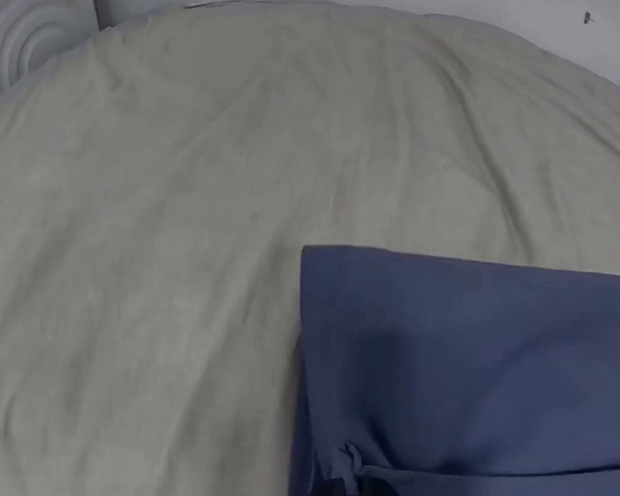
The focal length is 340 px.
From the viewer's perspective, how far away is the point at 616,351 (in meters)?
0.132

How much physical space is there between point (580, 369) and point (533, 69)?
2.090 ft

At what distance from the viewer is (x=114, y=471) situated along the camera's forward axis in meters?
0.122

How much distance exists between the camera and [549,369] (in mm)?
134

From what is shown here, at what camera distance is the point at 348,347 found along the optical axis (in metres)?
0.147

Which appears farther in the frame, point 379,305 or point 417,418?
point 379,305

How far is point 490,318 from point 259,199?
0.497ft

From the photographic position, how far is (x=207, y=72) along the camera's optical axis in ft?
1.250

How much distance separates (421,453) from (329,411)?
4.6 cm

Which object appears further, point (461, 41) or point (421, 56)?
point (461, 41)

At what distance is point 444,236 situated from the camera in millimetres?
196

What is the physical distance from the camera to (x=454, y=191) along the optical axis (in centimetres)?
22.6

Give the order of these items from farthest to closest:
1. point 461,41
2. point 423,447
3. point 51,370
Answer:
point 461,41, point 51,370, point 423,447

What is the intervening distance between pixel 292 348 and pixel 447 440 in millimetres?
83

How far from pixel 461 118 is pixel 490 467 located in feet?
1.002

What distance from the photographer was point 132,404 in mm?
138

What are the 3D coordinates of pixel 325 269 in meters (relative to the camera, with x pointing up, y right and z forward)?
(-0.011, 0.008, 0.172)

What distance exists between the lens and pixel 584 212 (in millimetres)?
232

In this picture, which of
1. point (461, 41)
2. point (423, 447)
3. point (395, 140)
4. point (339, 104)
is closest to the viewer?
point (423, 447)

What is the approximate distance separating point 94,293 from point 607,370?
29.1 centimetres

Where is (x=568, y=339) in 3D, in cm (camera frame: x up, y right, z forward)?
(-4.0, 13.4, 14.0)

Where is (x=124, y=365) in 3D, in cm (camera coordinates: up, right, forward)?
(-5.3, -9.5, 15.1)

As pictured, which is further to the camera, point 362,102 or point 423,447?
point 362,102
